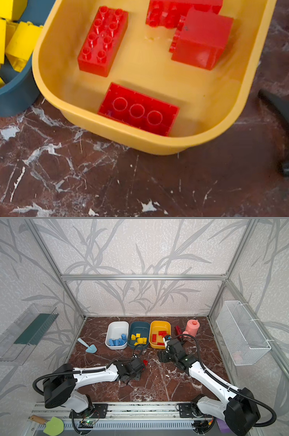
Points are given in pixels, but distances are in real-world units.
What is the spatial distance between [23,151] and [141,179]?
120 mm

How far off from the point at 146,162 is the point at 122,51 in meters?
0.12

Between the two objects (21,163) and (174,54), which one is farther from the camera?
(174,54)

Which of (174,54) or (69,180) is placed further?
(174,54)

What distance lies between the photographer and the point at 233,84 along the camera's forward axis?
0.787 ft

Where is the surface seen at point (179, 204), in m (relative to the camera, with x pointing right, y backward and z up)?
(0.028, -0.242, -0.078)

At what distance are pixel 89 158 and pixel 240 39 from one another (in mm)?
163

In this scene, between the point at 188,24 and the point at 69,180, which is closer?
the point at 69,180

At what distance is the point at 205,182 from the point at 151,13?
0.16m

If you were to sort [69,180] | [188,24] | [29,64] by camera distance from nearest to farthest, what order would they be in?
[29,64]
[69,180]
[188,24]

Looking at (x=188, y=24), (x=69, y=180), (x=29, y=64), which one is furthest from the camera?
(x=188, y=24)

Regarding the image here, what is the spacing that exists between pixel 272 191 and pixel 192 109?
0.09 metres

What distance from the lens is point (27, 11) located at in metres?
0.31

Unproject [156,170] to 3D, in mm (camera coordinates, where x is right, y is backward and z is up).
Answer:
(9, -252, -54)

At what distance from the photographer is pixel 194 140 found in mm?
196

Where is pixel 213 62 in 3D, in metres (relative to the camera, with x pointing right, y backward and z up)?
(0.057, -0.286, 0.037)

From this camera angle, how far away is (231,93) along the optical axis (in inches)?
9.06

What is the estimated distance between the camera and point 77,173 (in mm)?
242

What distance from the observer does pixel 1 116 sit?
246 millimetres

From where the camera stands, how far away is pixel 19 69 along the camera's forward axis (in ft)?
0.91

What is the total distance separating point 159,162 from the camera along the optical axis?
0.26m

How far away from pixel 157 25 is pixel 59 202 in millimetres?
197

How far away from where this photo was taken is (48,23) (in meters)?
0.23
